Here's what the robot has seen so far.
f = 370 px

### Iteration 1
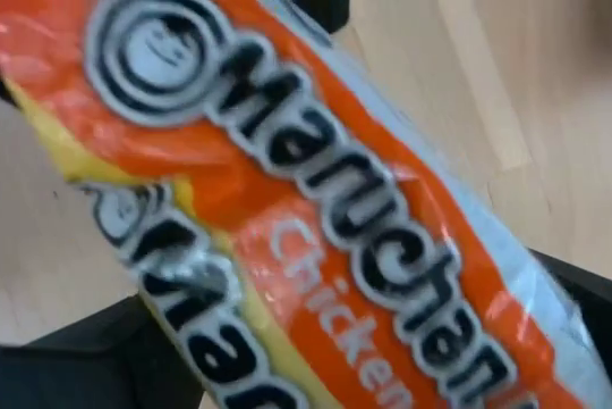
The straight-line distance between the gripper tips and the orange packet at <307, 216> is 6.0 cm.

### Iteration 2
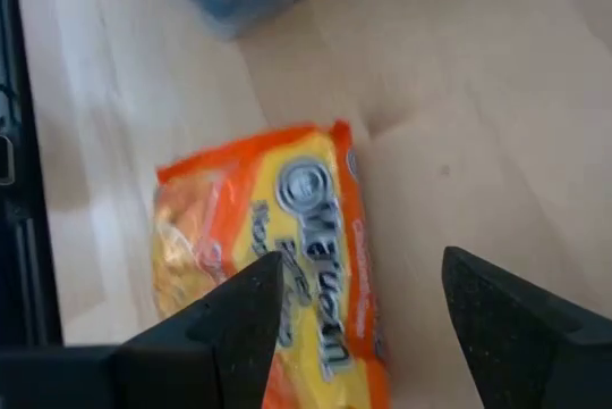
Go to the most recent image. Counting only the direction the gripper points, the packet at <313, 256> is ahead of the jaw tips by 2.9 cm.
